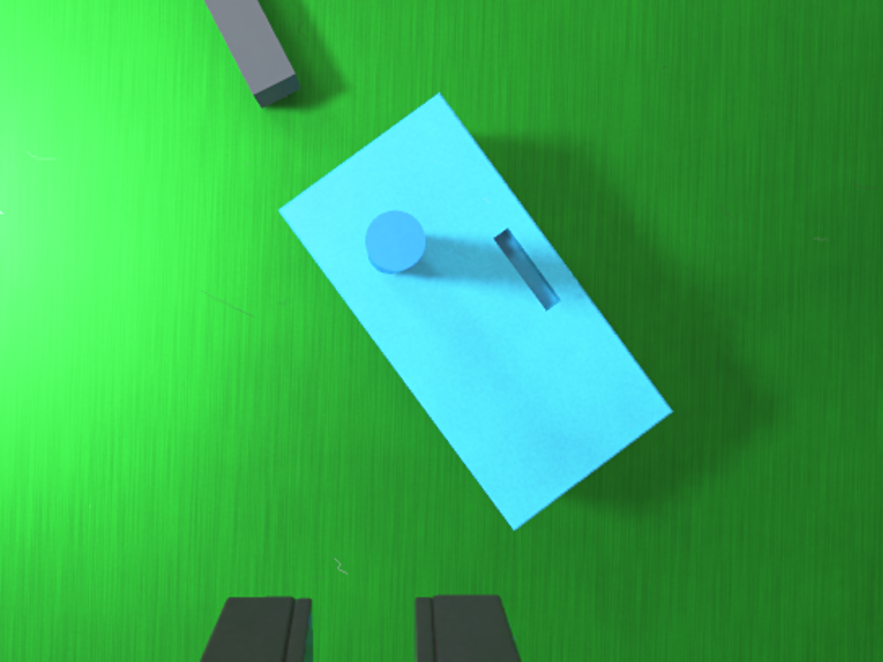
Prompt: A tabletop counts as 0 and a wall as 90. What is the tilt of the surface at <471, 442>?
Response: 0 deg

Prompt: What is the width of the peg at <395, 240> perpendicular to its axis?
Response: 10 mm

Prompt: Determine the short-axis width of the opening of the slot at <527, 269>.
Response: 4 mm

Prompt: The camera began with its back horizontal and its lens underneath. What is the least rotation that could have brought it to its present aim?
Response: 4 deg

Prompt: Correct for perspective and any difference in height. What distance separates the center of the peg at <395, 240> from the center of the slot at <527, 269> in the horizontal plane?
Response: 31 mm

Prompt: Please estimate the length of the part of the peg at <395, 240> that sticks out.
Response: 70 mm

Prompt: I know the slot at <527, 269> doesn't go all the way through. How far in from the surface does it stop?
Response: 6 mm

